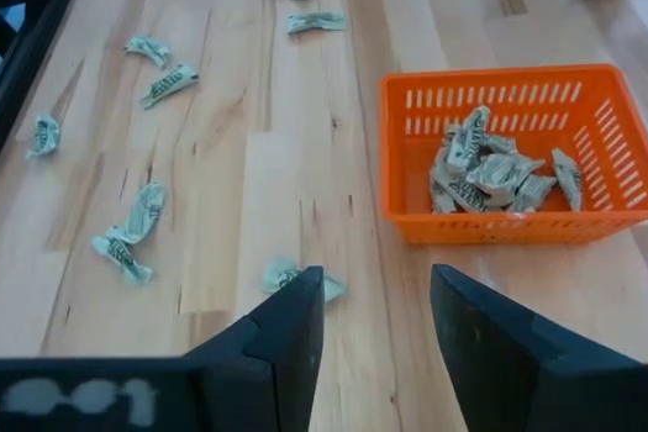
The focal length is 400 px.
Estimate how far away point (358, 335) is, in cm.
24.5
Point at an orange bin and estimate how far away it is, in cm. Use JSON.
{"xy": [562, 106], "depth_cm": 27.9}
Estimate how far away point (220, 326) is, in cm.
25.6
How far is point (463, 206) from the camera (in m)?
0.263
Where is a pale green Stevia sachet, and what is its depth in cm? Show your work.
Position in the image: (182, 75)
Edge pixels: (140, 99), (192, 70)
Size in pixels = sqrt((192 - 140)^2 + (99 - 70)^2) = 60 px
True size: about 5.4 cm
Depth = focal length * true size / size in pixels = 400 * 5.4 / 60 = 36.0 cm
